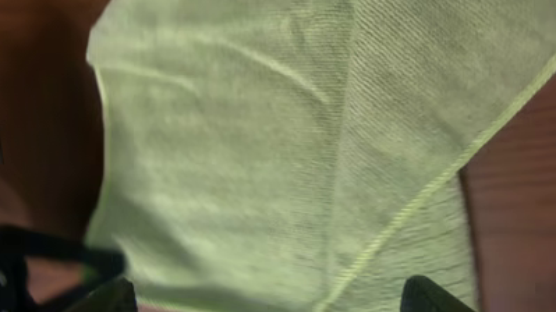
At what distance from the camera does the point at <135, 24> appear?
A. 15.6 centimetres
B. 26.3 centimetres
B. 26.3 centimetres

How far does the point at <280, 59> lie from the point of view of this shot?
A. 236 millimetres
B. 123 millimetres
A. 236 millimetres

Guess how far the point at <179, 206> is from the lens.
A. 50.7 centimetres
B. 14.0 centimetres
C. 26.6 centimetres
C. 26.6 centimetres

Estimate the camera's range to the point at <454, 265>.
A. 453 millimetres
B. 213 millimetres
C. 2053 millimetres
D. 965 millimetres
B. 213 millimetres

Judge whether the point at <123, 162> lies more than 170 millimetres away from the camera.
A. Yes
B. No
A. Yes

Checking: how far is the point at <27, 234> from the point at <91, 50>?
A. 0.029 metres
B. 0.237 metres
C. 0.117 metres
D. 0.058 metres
C. 0.117 metres

